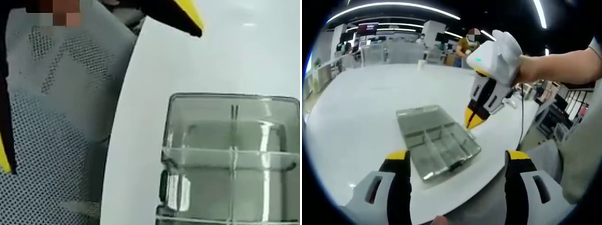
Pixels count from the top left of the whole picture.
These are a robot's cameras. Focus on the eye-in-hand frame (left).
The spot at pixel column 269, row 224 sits 164 millimeters from the camera.
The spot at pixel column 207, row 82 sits 256 millimeters from the camera.
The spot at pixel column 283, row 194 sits 172 millimeters from the camera.
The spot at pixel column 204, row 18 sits 314 millimeters from the camera.
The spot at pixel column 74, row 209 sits 239 millimeters from the camera.
